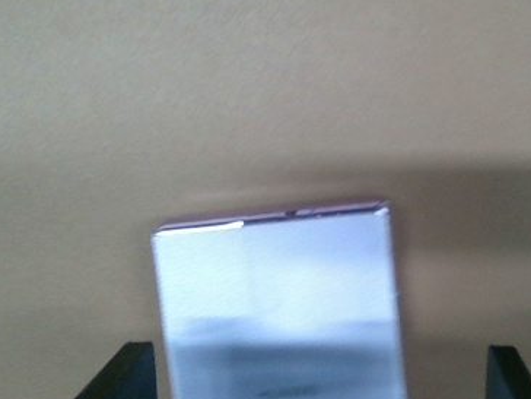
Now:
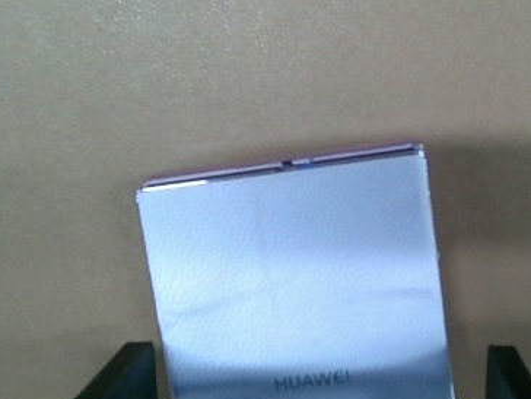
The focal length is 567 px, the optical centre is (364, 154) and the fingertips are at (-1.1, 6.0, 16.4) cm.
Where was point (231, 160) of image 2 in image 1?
[228, 208]
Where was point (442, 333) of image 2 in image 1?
[396, 358]
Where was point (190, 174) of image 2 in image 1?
[195, 221]
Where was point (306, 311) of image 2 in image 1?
[285, 337]
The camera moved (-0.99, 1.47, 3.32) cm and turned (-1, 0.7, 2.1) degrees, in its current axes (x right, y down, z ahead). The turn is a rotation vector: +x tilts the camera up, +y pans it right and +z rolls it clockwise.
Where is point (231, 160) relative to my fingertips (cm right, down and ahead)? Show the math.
Match in image 1: (228, 208)
Lens distortion: small
Without the rotation = (228, 208) rotated by (1, -0.7, -2.1) degrees = (223, 203)
Shift in y = 203 - 160 = 43 px
Pixels from centre = 203 - 154 = 49 px
Depth = (focal length * move down - pixels from centre * move ahead) / shift = (567 * 1.47 - 49 * 3.32) / 43 = (833.49 - 162.68) / 43 = 670.81 / 43 = 15.6 cm
Right of the camera = (x - centre x) * depth / focal length = (231 - 364) * 15.6 / 567 = -3.7 cm
Down from the camera = (y - centre y) * depth / focal length = (160 - 154) * 15.6 / 567 = 0.2 cm
From the fingertips = (right, down, depth) - fingertips = (-3.7, 0.2, 15.6) - (-1.1, 6.0, 16.4) = (-2.6, -5.8, -0.8) cm
Is that point where the fingertips would close? no
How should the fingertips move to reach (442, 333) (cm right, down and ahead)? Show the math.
Match in image 1: (396, 358)
Lens distortion: small
Without the rotation = (396, 358) rotated by (1, -0.7, -2.1) degrees = (396, 346)
Shift in x = 396 - 442 = -46 px
Pixels from centre = 396 - 364 = 32 px
Depth = (focal length * move right - pixels from centre * move ahead) / shift = (567 * (-0.99) - 32 * 3.32) / (-46) = (-561.33 - 106.24) / (-46) = -667.57 / (-46) = 14.5 cm
Right of the camera = (x - centre x) * depth / focal length = (442 - 364) * 14.5 / 567 = 2.0 cm
Down from the camera = (y - centre y) * depth / focal length = (333 - 154) * 14.5 / 567 = 4.6 cm
From the fingertips = (right, down, depth) - fingertips = (2.0, 4.6, 14.5) - (-1.1, 6.0, 16.4) = (3.1, -1.4, -1.9) cm
Is that point where the fingertips would close? maybe
